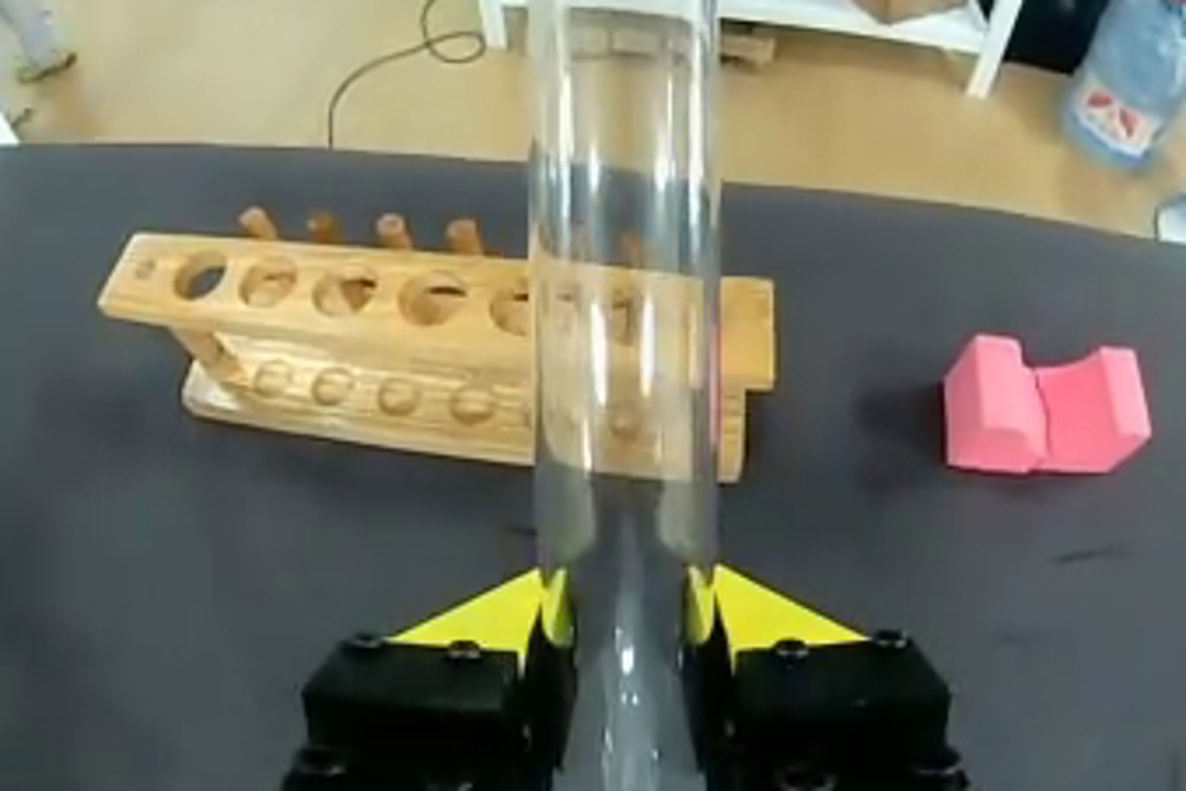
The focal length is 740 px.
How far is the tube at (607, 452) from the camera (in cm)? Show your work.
Actual size ~ 2.4 cm
Edges: (536, 454), (714, 451)
Size in pixels = sqrt((714 - 536)**2 + (454 - 451)**2) = 178 px
Depth = focal length * actual size / size in pixels = 740 * 2.4 / 178 = 10.0 cm
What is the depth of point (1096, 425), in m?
0.258
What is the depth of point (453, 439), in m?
0.274
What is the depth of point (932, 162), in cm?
144.9
